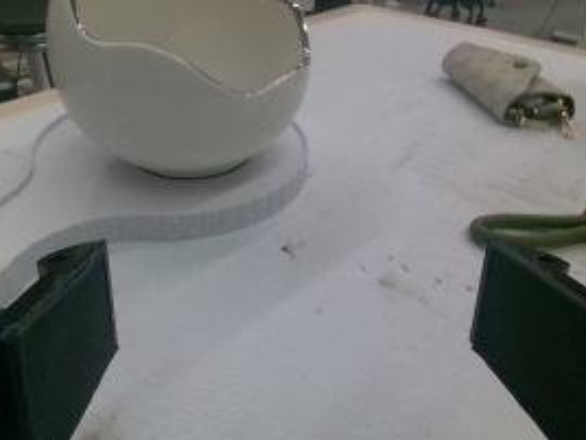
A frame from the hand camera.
Measured end to end, the grey pouch is approximately 4.2 inches.
The distance between the lens and the grey pouch is 14.6 inches.
